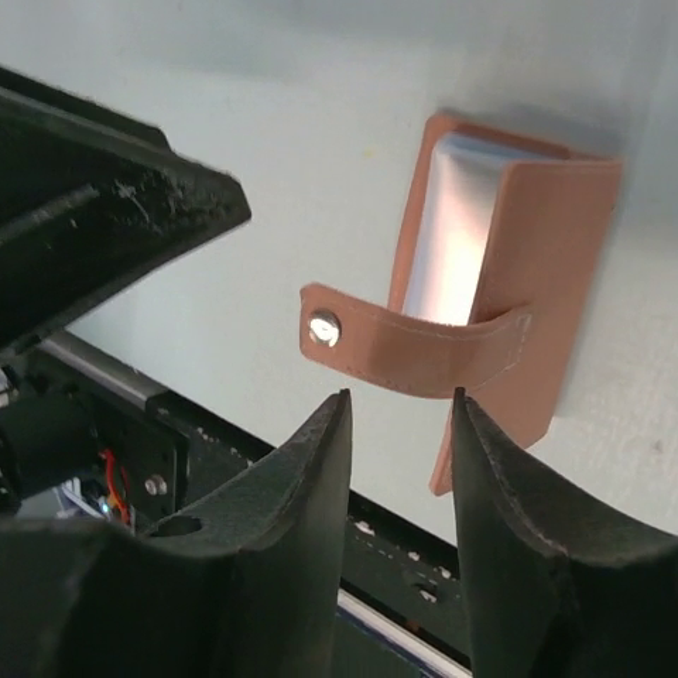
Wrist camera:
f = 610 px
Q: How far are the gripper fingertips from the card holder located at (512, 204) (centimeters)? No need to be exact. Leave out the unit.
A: 7
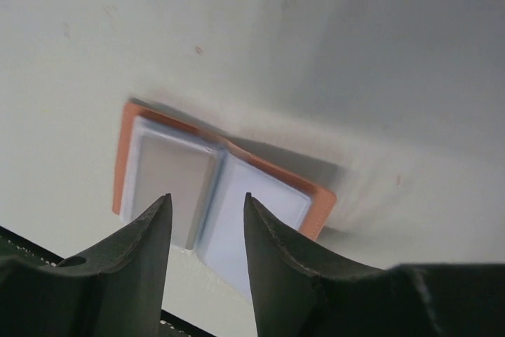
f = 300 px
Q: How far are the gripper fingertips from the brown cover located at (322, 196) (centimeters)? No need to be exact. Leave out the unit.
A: 8
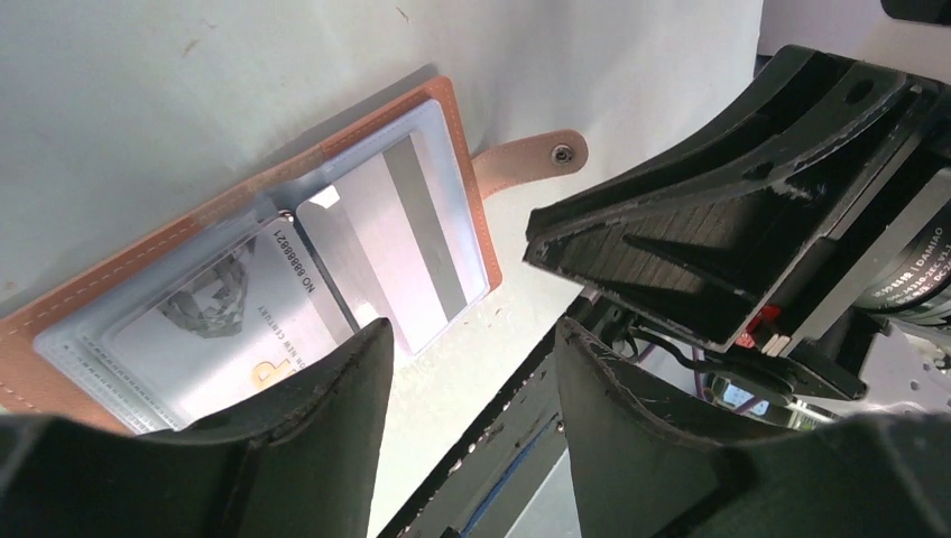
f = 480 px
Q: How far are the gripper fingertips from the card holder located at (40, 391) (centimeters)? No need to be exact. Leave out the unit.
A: 11
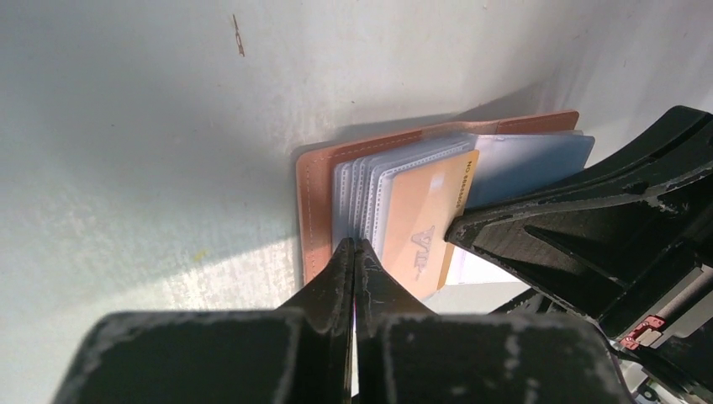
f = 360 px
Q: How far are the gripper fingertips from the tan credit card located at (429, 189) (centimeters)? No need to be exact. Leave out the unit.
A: 4
